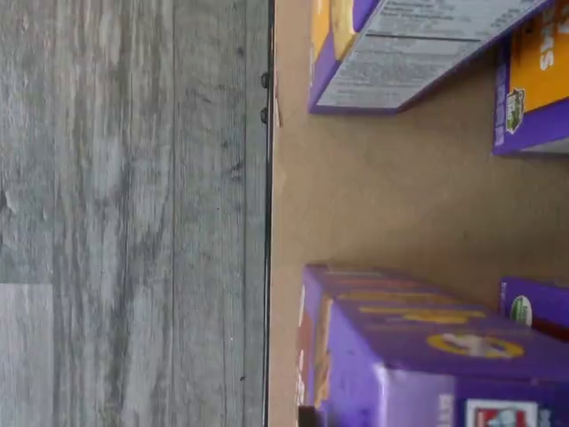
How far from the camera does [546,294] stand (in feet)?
0.839

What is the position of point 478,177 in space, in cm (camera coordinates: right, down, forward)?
(10.4, -2.6, 30.1)

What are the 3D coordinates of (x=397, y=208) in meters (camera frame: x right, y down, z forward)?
(0.059, -0.008, 0.299)

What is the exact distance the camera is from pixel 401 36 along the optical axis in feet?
0.544

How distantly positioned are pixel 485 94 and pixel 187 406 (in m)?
0.269

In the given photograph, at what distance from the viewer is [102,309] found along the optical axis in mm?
353

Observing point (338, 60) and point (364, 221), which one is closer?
point (338, 60)

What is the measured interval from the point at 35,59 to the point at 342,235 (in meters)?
0.229

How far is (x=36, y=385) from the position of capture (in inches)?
13.79

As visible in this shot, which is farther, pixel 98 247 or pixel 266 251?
pixel 98 247

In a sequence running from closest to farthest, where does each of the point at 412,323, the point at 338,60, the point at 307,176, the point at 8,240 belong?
the point at 412,323 < the point at 338,60 < the point at 307,176 < the point at 8,240

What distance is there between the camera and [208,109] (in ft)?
1.172

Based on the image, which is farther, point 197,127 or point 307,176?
point 197,127

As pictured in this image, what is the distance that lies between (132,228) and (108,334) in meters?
0.071

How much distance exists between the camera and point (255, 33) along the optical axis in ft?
1.177

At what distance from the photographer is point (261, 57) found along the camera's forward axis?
1.180ft

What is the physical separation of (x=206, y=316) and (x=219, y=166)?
10.0 centimetres

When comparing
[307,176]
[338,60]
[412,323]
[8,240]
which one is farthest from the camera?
[8,240]

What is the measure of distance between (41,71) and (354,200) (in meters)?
0.220

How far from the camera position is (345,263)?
29.8 centimetres

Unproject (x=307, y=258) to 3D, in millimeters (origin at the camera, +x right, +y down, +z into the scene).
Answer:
(8, 19, 296)

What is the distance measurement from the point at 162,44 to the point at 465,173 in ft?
0.687

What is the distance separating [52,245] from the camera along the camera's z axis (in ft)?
1.148
